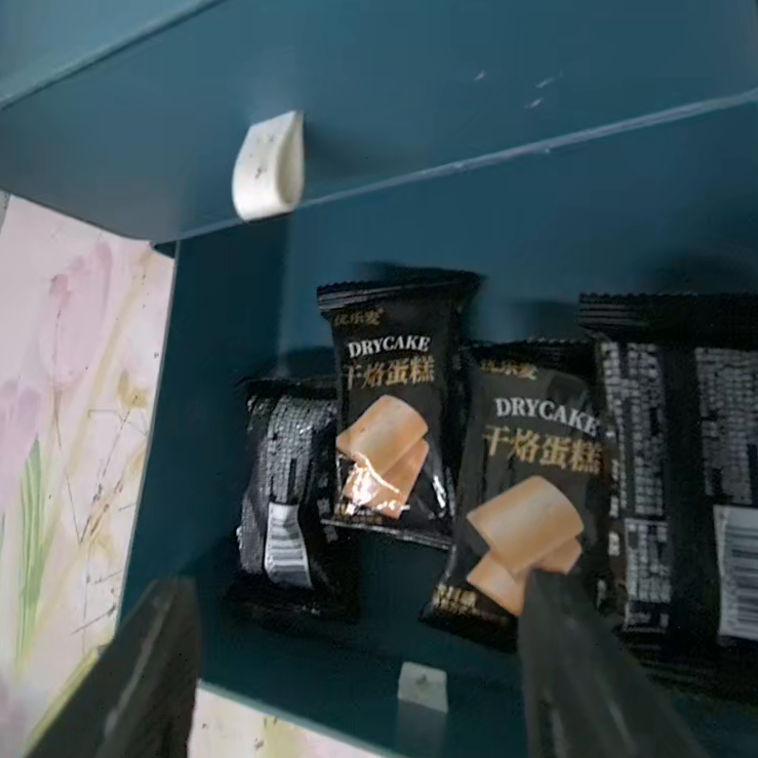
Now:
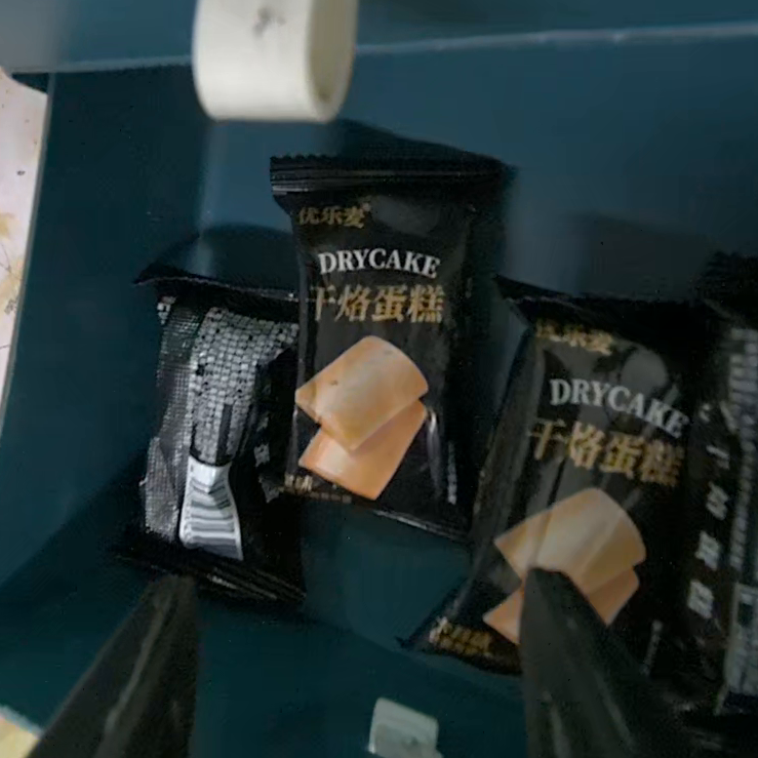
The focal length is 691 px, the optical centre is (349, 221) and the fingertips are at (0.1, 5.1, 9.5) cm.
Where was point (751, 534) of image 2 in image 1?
[630, 481]
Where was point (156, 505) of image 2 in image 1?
[247, 547]
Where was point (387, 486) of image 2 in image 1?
[405, 505]
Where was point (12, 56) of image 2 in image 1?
[154, 233]
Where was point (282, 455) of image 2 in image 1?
[333, 494]
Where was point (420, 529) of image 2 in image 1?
[433, 543]
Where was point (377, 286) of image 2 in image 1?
[389, 361]
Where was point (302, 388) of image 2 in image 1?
[341, 436]
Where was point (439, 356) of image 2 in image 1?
[434, 406]
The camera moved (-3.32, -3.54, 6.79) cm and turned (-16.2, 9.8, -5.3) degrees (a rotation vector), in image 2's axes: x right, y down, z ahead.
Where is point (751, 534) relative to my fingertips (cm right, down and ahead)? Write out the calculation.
Match in image 1: (630, 481)
Lens distortion: small
Without the rotation = (630, 481) rotated by (16.2, -9.8, 5.3) degrees = (473, 284)
Shift in x = 473 - 751 = -278 px
Pixels from centre = 473 - 349 = 124 px
Depth = (focal length * move right - pixels from centre * move ahead) / shift = (691 * (-3.32) - 124 * 6.79) / (-278) = (-2294.12 - 841.96) / (-278) = -3136.08 / (-278) = 11.3 cm
Right of the camera: about 6.6 cm
Down from the camera: about 4.8 cm
From the fingertips = (right, down, depth) - fingertips = (6.6, 4.8, 11.3) - (0.1, 5.1, 9.5) = (6.5, -0.3, 1.8) cm
Would closing now pinch that exact spot? no
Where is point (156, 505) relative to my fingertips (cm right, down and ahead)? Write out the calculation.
Match in image 1: (247, 547)
Lens distortion: small
Without the rotation = (247, 547) rotated by (16.2, -9.8, 5.3) degrees = (115, 324)
Shift in y = 324 - 505 = -181 px
Pixels from centre = 324 - 221 = 103 px
Depth = (focal length * move down - pixels from centre * move ahead) / shift = (691 * (-3.54) - 103 * 6.79) / (-181) = (-2446.14 - 699.37) / (-181) = -3145.51 / (-181) = 17.4 cm
Right of the camera: about -4.9 cm
Down from the camera: about 6.7 cm
From the fingertips = (right, down, depth) - fingertips = (-4.9, 6.7, 17.4) - (0.1, 5.1, 9.5) = (-5.0, 1.6, 7.9) cm
Would closing now pinch that exact spot? no
